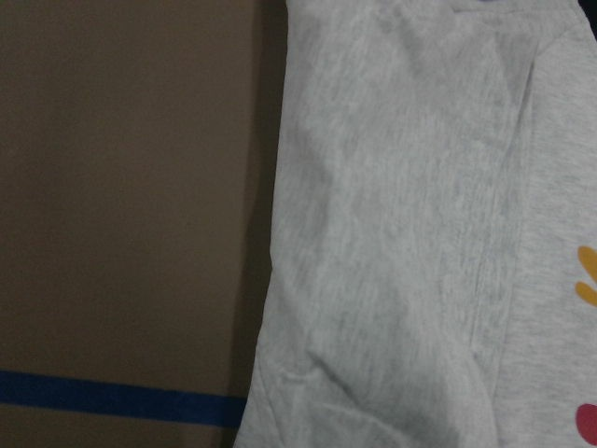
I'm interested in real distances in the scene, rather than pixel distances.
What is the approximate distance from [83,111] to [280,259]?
3.91 inches

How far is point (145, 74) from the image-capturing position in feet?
0.60

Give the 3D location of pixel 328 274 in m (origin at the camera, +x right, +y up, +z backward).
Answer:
(0.010, -0.017, -0.153)

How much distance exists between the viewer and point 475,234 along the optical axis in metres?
0.19

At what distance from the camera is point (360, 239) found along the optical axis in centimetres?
16.0

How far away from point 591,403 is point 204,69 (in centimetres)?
21.9

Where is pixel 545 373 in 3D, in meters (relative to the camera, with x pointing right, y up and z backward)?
(0.102, -0.061, -0.179)

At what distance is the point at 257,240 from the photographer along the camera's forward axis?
173 mm

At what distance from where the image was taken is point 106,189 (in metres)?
0.17

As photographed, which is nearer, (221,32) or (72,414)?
(72,414)

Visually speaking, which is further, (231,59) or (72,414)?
(231,59)

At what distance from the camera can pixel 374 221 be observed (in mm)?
164

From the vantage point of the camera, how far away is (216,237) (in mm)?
170

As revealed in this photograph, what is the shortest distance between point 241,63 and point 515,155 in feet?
0.44

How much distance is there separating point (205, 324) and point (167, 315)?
0.046ft

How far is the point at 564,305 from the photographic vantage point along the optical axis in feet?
0.62

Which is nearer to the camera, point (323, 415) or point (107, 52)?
point (323, 415)

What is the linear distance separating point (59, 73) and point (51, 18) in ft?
0.09

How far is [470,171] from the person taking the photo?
193mm

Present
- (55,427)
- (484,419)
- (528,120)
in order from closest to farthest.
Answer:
1. (55,427)
2. (484,419)
3. (528,120)

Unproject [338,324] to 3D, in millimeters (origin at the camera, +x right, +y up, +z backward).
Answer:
(13, -34, -149)

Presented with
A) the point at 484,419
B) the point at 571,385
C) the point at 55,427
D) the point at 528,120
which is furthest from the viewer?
the point at 528,120

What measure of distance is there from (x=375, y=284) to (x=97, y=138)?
4.78 inches
